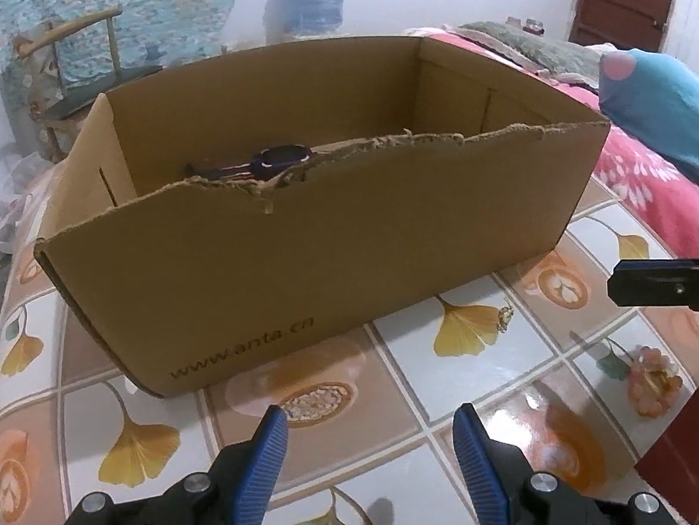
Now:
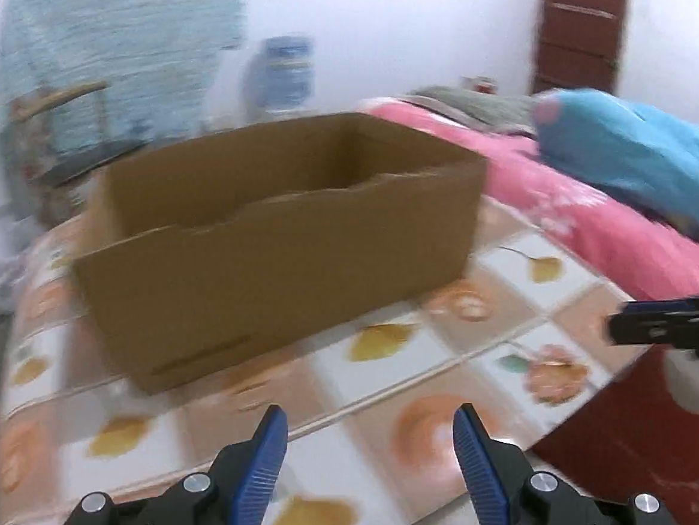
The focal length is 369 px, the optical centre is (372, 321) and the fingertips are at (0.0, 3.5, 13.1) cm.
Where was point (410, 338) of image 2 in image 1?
[501, 327]
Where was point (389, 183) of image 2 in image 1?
[508, 135]
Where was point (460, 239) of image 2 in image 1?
[565, 206]
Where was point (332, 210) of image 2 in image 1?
[434, 164]
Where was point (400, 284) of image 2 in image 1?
[487, 255]
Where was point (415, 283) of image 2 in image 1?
[503, 254]
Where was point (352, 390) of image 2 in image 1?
[440, 396]
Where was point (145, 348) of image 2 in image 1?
[155, 348]
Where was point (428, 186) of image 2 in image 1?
[548, 143]
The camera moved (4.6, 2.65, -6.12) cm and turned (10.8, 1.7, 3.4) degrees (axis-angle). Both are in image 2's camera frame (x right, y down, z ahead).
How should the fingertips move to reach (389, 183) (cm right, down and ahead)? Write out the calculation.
Same point in image 1: (508, 135)
Lens distortion: too large to triangulate
Depth by eye: about 22.1 cm
Right of the camera: about 1.1 cm
Down from the camera: about -8.7 cm
Offset = (right, down, depth) - fingertips = (1.1, -8.7, 22.1) - (0.0, 3.5, 13.1) = (1.1, -12.2, 9.0) cm
Is that point where the fingertips would close? no
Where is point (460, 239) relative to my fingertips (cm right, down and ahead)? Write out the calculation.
Same point in image 1: (565, 206)
Lens distortion: too large to triangulate
Depth by eye: about 29.7 cm
Right of the camera: about 7.4 cm
Down from the camera: about -6.9 cm
Offset = (right, down, depth) - fingertips = (7.4, -6.9, 29.7) - (0.0, 3.5, 13.1) = (7.4, -10.4, 16.6) cm
Is that point where the fingertips would close? no
